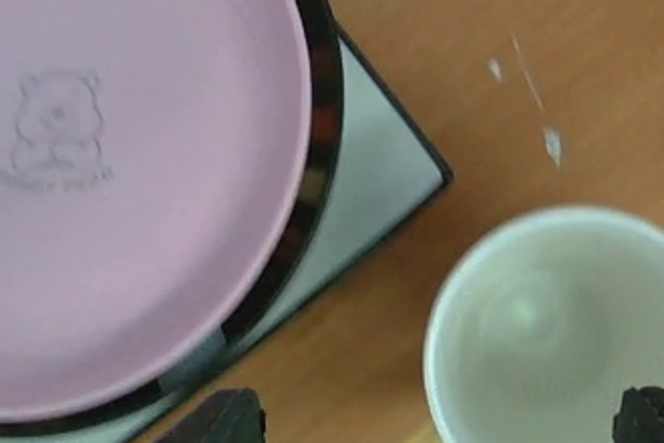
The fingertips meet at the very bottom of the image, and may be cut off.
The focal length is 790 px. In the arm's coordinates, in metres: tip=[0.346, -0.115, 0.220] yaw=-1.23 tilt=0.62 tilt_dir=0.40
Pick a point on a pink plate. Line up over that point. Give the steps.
Pink plate: pixel (49, 65)
Spot straight below the gripper: (453, 359)
Offset right in the image ~ -0.149 m
Offset up in the image ~ 0.102 m
Image right, in the arm's axes = (cos(yaw), sin(yaw)) = (cos(-1.23), sin(-1.23)) = (0.334, -0.942)
Image up, in the arm's axes = (-sin(yaw), cos(yaw)) = (0.942, 0.334)
Move = offset right * image right + offset up * image up = -0.149 * (0.334, -0.942) + 0.102 * (0.942, 0.334) = (0.046, 0.174) m
New position = tip + move = (0.346, -0.115) + (0.046, 0.174) = (0.392, 0.059) m
Length of the move = sqrt(0.046**2 + 0.174**2) = 0.180 m
Already lined up (within 0.02 m)? 0.180 >= 0.02, so no
